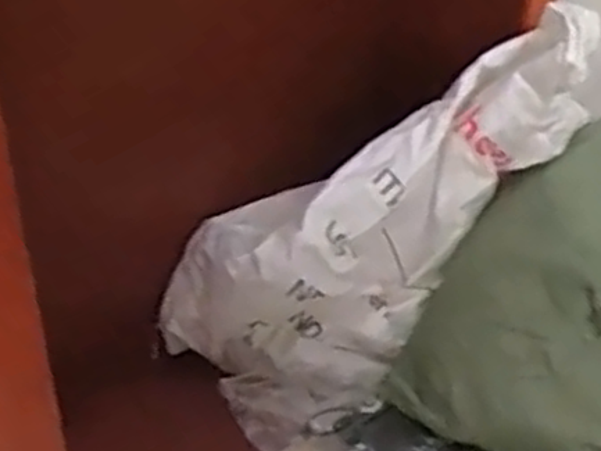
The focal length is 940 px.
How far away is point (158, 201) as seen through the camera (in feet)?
4.005

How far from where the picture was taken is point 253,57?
1.083 metres

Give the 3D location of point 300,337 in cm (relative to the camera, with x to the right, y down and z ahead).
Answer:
(0.0, 14.9, 125.1)

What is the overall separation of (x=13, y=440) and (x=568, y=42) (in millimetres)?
795

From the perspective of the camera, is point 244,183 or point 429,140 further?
point 244,183

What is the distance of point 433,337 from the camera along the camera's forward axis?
1.264 meters

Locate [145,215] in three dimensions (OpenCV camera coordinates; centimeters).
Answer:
(-20.1, -1.3, 122.2)

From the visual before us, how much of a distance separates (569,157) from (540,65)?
0.669 ft

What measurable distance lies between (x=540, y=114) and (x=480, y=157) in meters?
0.095

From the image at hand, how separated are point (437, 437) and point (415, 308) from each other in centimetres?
18.7

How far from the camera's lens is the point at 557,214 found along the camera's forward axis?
129.0cm

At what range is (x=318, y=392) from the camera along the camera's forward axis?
4.260ft

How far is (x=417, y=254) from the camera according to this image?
1.273m

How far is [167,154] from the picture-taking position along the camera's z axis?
3.868ft

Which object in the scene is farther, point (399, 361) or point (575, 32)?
point (399, 361)

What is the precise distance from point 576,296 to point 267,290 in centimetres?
41.0

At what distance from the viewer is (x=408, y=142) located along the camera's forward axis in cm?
117.9

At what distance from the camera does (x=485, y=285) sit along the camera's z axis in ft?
4.223

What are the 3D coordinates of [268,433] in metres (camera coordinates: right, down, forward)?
(-0.044, 0.284, 1.292)

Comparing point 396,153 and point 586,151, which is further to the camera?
point 586,151

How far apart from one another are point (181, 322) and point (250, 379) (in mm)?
130
